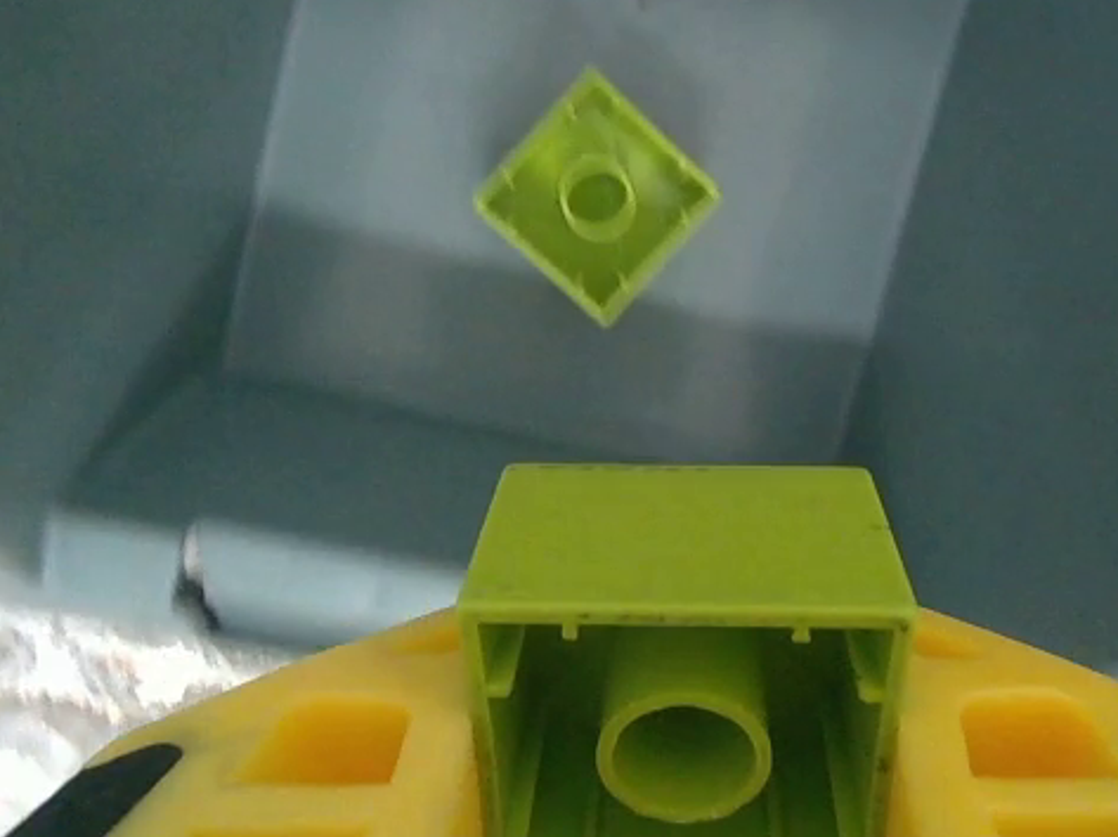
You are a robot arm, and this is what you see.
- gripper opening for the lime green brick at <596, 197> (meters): 0.032
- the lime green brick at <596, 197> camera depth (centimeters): 16.8
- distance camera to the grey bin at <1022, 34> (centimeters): 16.5
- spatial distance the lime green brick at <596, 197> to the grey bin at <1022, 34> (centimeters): 8.1
